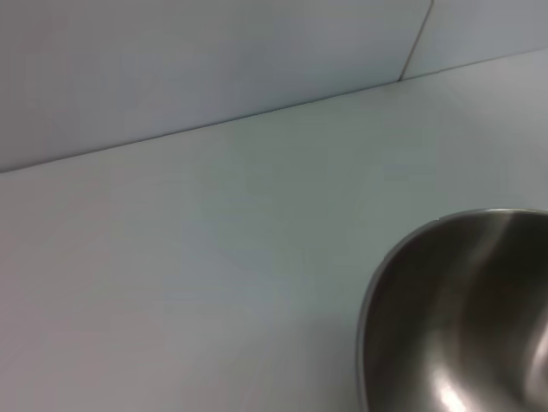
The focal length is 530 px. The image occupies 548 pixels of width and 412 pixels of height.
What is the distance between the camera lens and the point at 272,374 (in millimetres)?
280

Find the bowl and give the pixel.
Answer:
[463,318]

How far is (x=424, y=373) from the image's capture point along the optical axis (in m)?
0.29

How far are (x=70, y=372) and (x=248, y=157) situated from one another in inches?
8.07

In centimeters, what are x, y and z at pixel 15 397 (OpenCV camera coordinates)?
(-12.2, 9.0, 24.8)

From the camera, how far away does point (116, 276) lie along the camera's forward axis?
307mm

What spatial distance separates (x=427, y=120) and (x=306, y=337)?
27.6 centimetres

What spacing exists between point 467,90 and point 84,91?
38.6 centimetres

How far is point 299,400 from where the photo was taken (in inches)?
10.73

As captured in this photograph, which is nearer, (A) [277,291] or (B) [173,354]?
(B) [173,354]

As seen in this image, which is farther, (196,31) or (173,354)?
(196,31)

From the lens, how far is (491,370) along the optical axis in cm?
29.8

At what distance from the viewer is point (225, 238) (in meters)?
0.34

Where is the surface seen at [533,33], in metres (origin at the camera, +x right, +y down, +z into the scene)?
(0.305, -0.203, 0.630)

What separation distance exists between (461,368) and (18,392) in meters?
0.23

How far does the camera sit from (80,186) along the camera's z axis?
354mm

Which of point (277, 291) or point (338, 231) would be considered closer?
point (277, 291)

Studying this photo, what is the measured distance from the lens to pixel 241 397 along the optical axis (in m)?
0.27
